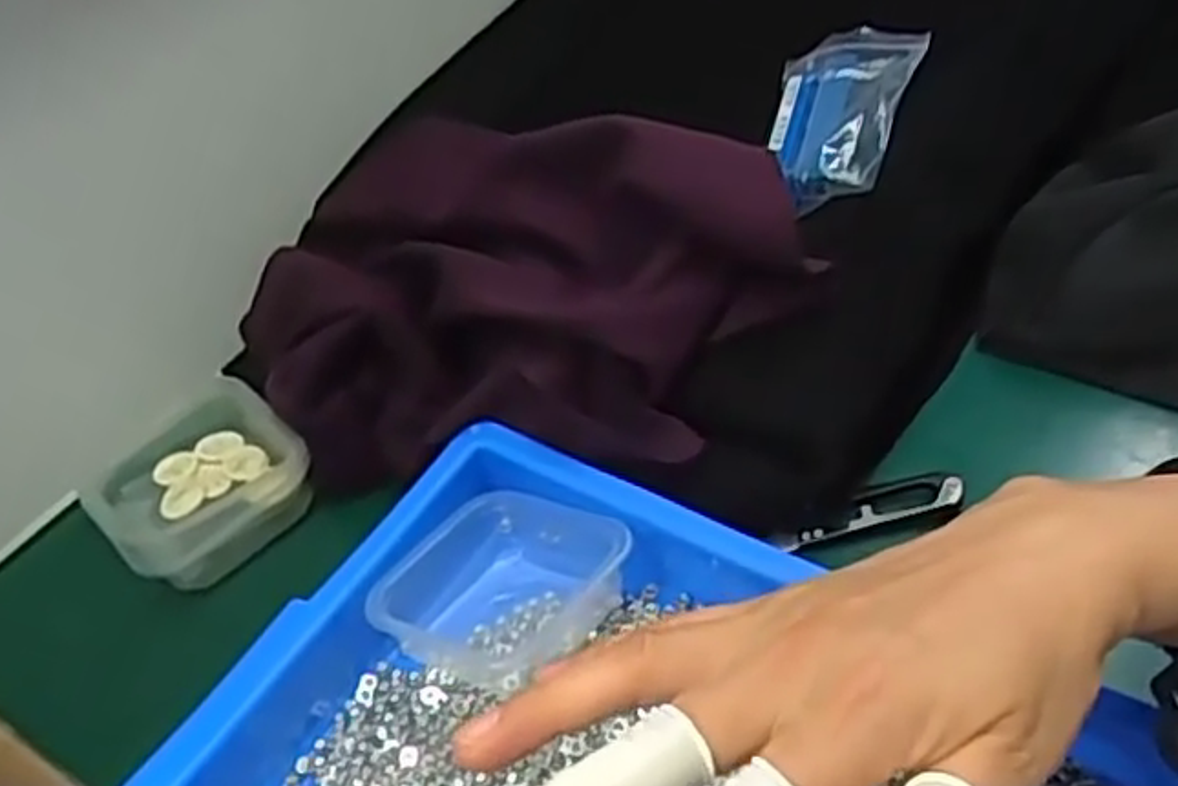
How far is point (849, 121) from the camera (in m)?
0.533
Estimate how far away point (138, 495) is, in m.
0.487
